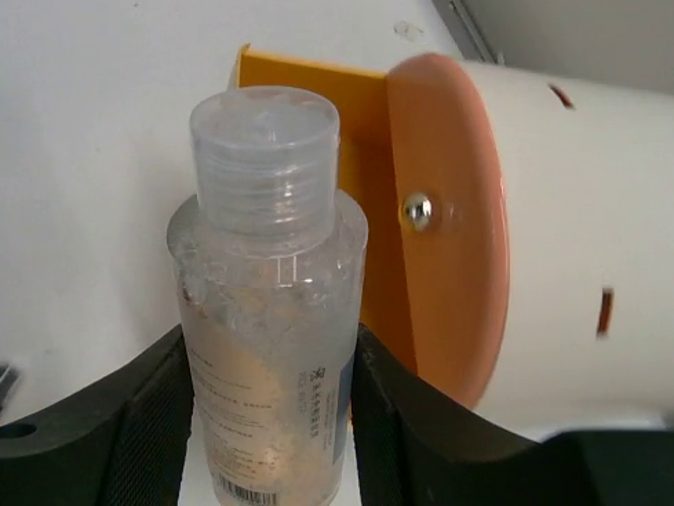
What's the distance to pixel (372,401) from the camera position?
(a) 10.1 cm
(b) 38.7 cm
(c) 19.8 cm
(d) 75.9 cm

(a)

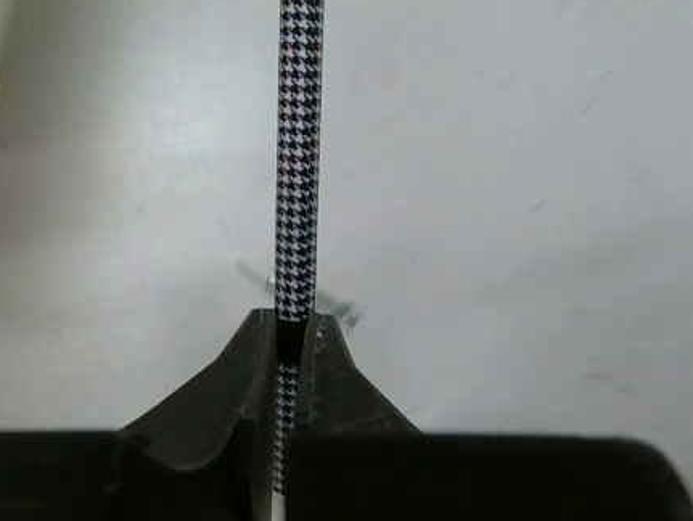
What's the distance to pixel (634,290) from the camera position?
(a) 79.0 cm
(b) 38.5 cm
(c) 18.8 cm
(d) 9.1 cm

(b)

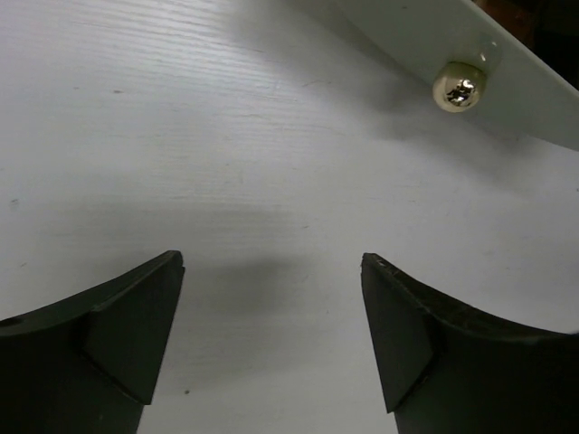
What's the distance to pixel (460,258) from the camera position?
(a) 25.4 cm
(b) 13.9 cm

(a)

